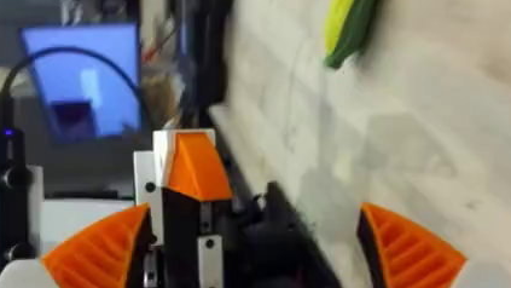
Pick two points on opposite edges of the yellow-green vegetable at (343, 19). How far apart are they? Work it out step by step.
Physical span ≈ 3.9 cm
Endpoints: (327, 15), (372, 28)
Span in pixels = sqrt((372 - 327)^2 + (28 - 15)^2) = 47 px
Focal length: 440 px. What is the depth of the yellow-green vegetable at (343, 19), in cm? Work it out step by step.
Distance from the camera = focal length * physical span / span in pixels = 440 * 3.9 / 47 = 36.5 cm
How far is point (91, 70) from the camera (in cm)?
149.2
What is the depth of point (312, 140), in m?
0.477
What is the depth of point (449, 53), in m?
0.282
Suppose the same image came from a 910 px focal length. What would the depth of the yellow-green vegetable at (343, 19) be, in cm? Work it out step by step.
Distance from the camera = focal length * physical span / span in pixels = 910 * 3.9 / 47 = 75.5 cm
